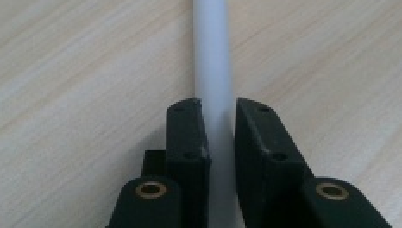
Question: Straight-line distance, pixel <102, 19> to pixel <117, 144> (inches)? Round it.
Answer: 2 inches

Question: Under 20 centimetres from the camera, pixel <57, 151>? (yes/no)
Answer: yes

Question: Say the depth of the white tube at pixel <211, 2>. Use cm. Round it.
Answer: 13 centimetres

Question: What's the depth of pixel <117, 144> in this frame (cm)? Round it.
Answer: 12 centimetres

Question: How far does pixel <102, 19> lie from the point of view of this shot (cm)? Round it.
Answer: 14 centimetres

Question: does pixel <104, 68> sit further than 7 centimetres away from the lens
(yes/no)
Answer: yes

